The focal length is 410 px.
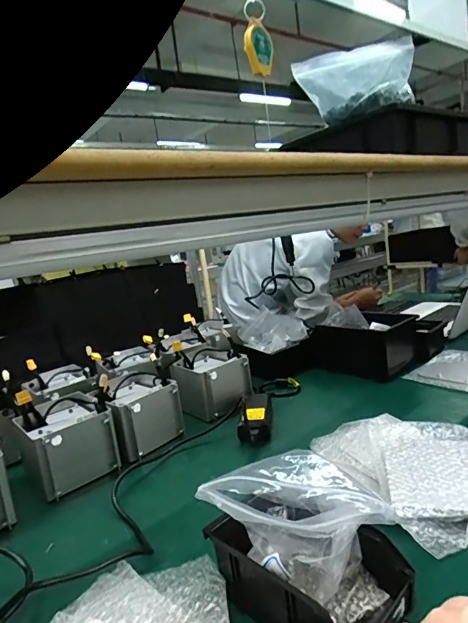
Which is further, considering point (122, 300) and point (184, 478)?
point (122, 300)

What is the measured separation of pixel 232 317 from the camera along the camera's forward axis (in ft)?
5.041

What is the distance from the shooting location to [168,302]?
1740 mm

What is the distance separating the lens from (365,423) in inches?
26.33

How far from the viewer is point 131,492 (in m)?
0.631

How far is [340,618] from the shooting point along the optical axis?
0.358 meters

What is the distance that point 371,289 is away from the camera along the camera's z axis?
1.586 m

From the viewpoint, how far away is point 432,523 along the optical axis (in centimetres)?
47.0

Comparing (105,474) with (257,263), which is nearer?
(105,474)

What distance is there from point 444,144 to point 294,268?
0.662 m

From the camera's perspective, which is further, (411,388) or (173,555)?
(411,388)

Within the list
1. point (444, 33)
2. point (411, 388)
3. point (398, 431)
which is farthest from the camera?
point (444, 33)

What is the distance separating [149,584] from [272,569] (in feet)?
0.488

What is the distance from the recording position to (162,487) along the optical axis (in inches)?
25.12

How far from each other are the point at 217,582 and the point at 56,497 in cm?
33.7

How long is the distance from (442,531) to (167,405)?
0.476 metres

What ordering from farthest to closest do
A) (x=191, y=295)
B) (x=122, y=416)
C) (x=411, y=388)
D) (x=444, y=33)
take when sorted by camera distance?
(x=191, y=295) → (x=444, y=33) → (x=411, y=388) → (x=122, y=416)

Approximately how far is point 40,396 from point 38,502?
0.223 metres

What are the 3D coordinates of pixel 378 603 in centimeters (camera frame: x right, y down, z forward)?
(12.6, 25.5, 35.7)

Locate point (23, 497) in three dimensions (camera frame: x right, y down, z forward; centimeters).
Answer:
(-33.9, 30.1, 66.0)

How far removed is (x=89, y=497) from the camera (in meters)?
0.635

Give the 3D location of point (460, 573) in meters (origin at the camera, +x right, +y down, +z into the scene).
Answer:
(0.225, 0.260, 0.405)

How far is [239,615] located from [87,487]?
1.179 ft
